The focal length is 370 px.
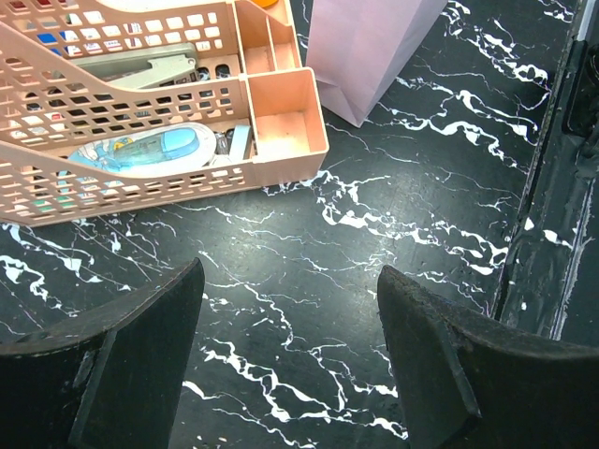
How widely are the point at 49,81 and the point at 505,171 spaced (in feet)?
1.540

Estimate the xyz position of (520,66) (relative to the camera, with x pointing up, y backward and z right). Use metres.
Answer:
(0.199, -0.450, 0.283)

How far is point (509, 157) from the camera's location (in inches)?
17.01

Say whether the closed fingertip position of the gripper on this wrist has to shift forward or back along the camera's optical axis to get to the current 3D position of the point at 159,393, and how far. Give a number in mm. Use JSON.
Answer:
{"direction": "back", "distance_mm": 46}

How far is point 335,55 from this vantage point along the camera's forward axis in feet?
1.116

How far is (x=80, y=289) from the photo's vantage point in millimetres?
384

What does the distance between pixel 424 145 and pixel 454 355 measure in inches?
15.35

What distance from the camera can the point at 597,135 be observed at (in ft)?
1.410

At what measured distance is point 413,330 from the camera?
0.104 meters

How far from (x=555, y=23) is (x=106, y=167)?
0.569 m

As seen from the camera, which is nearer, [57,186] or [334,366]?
[57,186]

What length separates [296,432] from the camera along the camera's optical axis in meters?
0.377

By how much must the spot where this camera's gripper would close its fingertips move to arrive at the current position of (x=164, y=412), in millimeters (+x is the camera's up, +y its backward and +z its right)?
(-36, 42, -36)

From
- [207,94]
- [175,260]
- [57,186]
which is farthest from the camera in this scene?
[175,260]

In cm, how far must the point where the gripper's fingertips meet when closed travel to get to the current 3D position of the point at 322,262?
25.6

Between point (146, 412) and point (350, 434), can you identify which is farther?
point (350, 434)

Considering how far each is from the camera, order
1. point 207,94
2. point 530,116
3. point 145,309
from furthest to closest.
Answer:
point 530,116
point 207,94
point 145,309

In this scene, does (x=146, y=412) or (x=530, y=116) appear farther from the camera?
(x=530, y=116)

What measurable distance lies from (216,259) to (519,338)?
13.57 inches

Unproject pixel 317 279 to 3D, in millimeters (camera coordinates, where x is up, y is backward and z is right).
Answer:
(-57, -399, 27)

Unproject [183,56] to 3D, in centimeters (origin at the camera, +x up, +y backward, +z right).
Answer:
(18.2, -39.0, -11.6)

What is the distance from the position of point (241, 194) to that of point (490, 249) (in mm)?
289

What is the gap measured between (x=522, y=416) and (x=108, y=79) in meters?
0.442

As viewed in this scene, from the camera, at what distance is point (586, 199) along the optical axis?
0.430 m

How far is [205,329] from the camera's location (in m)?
0.386

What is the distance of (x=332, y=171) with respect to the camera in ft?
1.369

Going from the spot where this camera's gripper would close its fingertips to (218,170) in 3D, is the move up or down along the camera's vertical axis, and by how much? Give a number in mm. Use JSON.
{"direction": "up", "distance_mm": 69}
